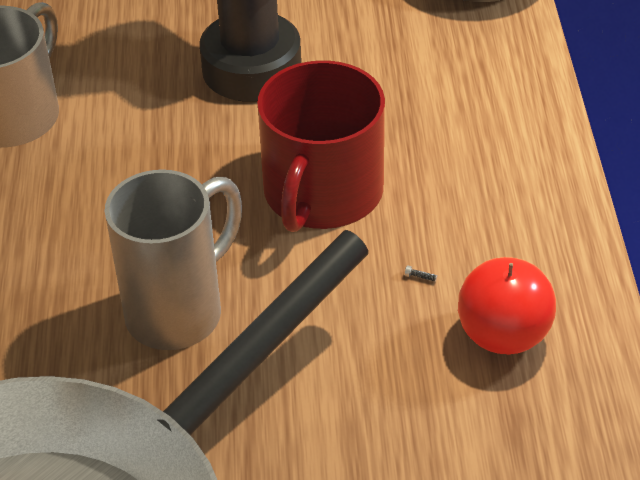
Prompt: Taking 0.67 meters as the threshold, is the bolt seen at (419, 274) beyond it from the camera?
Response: yes

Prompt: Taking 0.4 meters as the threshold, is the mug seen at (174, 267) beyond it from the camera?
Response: yes

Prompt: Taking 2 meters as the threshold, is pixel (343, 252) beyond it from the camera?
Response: no

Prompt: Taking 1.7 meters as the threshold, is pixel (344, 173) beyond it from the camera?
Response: no

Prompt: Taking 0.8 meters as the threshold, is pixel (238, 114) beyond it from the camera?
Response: yes

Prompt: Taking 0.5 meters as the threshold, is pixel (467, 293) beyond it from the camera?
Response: yes

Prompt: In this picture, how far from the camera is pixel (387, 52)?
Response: 1.158 meters

